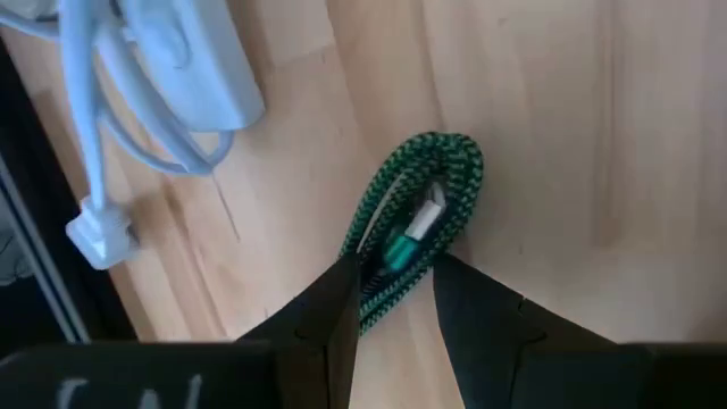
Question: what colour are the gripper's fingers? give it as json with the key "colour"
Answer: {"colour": "black"}

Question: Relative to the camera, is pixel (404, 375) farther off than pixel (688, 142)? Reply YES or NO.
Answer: YES

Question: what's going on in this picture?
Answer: a dark gripper is reaching over a coiled green braided cable on a wooden surface, with some white electrical gear and cords off to the side.

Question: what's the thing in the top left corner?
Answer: a white power strip or adapter with a cord

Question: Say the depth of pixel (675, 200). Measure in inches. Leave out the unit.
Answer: 3.3

